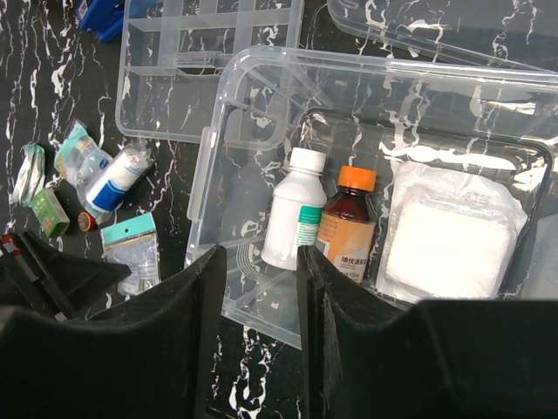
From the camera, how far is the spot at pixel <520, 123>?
That's 0.210 meters.

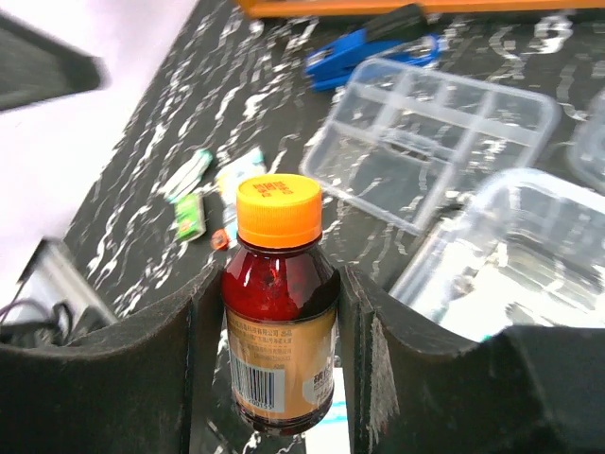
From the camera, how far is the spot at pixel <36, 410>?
That's 0.041 meters.

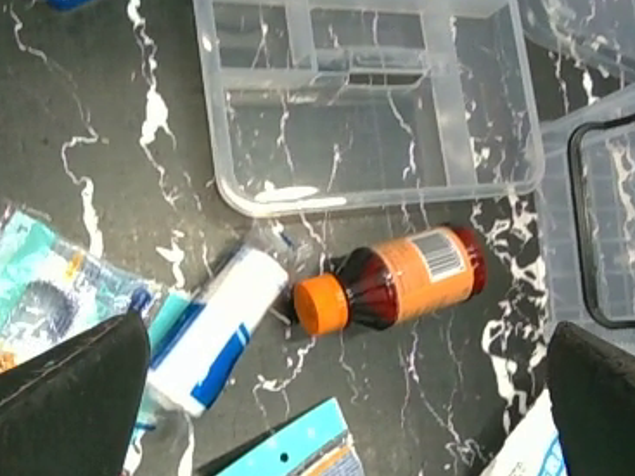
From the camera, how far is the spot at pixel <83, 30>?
That's 0.337 meters.

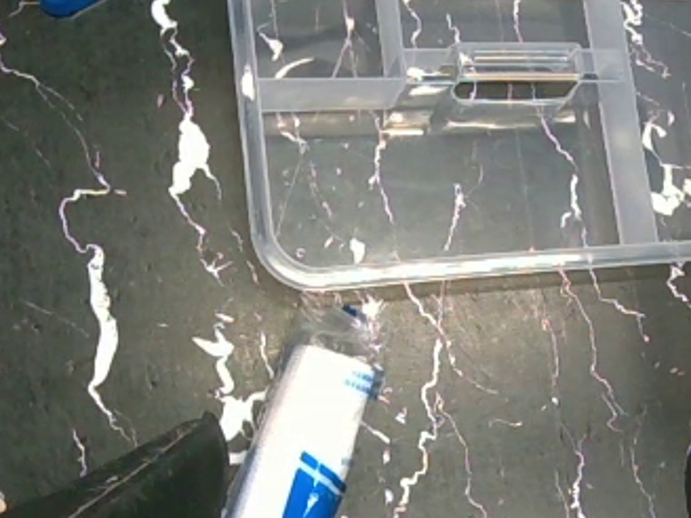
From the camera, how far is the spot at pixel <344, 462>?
That's 0.272 meters.

